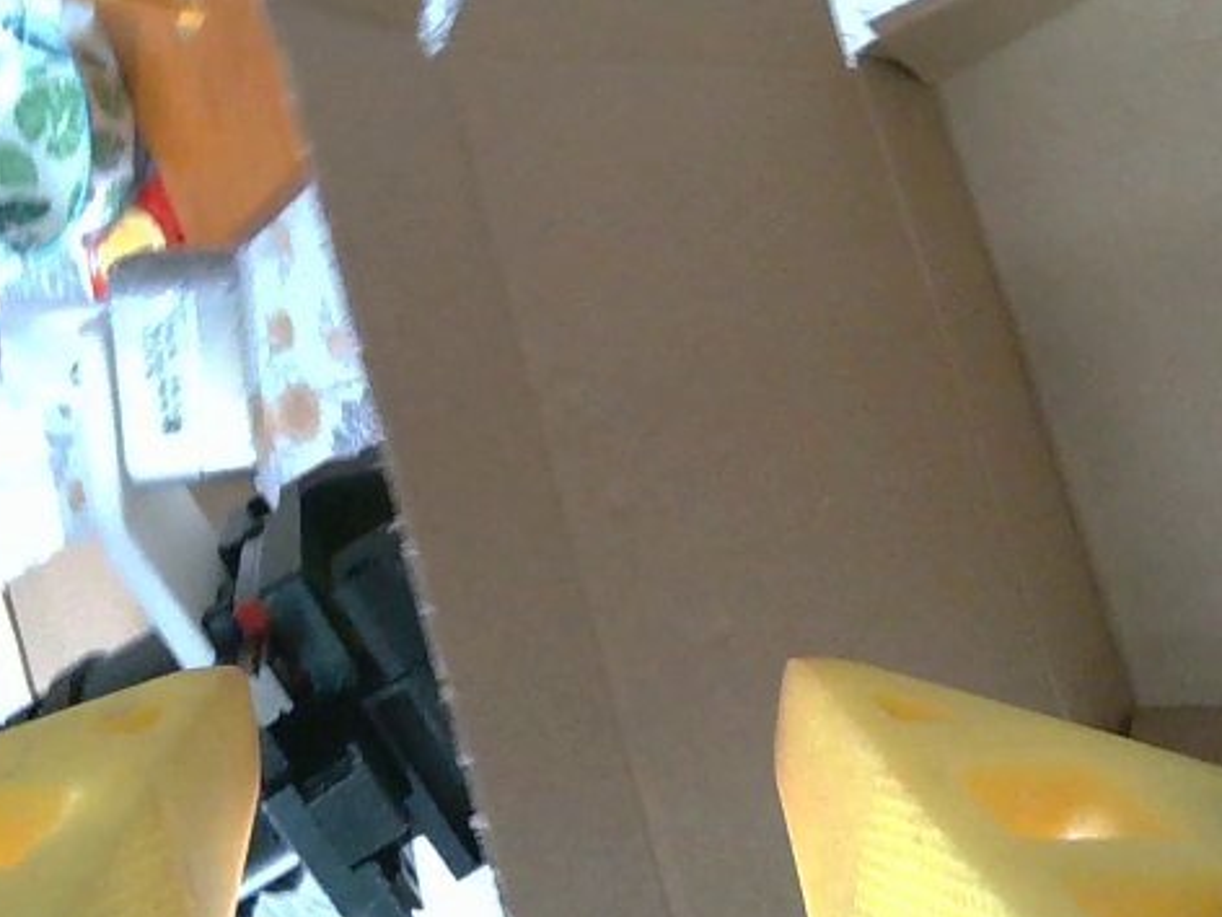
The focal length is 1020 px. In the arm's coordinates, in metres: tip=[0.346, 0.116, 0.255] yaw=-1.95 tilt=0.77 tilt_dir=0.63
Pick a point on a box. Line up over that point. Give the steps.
Box: at (679, 262)
Going straight down, the gripper lands at: (1054, 406)
Error right in the picture: about -0.038 m
Error up in the picture: about 0.042 m
Picture right, in the arm's axes = (cos(yaw), sin(yaw)) = (cos(-1.95), sin(-1.95)) = (-0.370, -0.929)
Picture up, in the arm's axes = (-sin(yaw), cos(yaw)) = (0.929, -0.370)
Move = error right * picture right + error up * picture up = -0.038 * (-0.370, -0.929) + 0.042 * (0.929, -0.370) = (0.053, 0.020) m
New position = tip + move = (0.346, 0.116) + (0.053, 0.020) = (0.399, 0.136) m
Length of the move = sqrt(0.053^2 + 0.020^2) = 0.057 m
Lined up before the move (within 0.02 m)? 0.057 >= 0.02, so no
